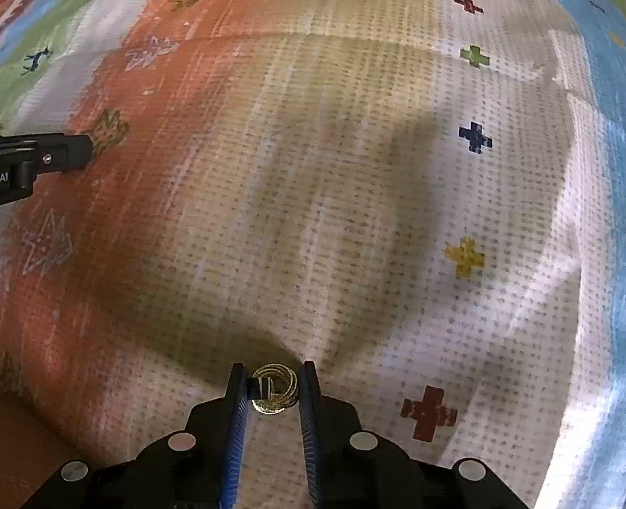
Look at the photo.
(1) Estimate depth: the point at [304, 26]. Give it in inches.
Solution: Approximately 6.6 inches
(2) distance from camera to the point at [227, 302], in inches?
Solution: Approximately 5.0 inches
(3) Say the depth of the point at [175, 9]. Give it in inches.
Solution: Approximately 7.6 inches
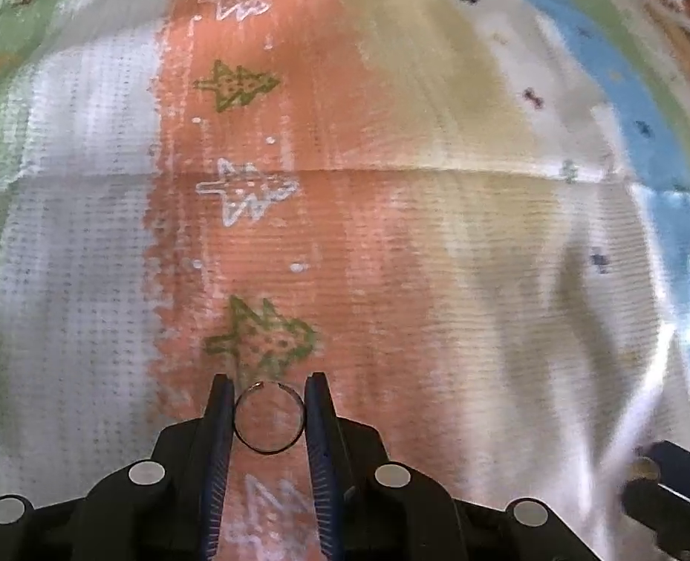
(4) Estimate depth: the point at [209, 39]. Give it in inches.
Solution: Approximately 8.6 inches
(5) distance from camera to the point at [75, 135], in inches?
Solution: Approximately 6.8 inches
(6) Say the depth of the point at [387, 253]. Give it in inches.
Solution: Approximately 7.7 inches
